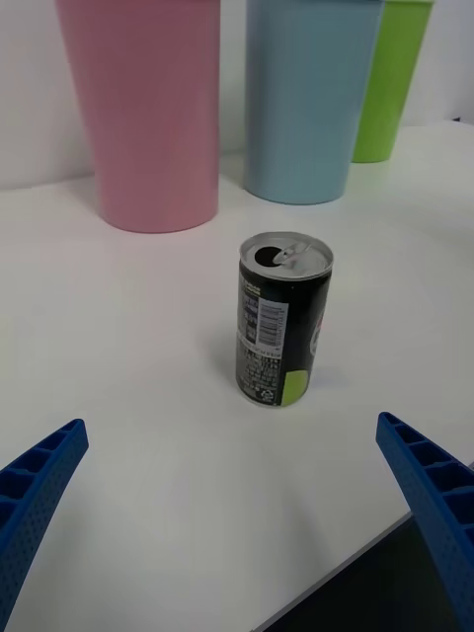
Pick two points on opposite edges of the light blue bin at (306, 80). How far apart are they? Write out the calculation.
Real size ≈ 14.5 cm
Edge pixels: (247, 100), (362, 102)
Size in the image = √((362 − 247)² + (102 − 100)²) = 115 px
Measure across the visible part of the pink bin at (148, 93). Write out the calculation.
Real size ≈ 14.1 cm
Edge pixels: (83, 116), (217, 116)
Size in the image = 217 − 83 = 134 px
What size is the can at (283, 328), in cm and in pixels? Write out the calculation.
Real size ≈ 11.2 cm
Edge pixels: (281, 405), (287, 232)
Size in the image = √((287 − 281)² + (405 − 232)²) = 173 px
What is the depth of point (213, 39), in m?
0.374
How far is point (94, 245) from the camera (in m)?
0.438
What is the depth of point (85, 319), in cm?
33.1
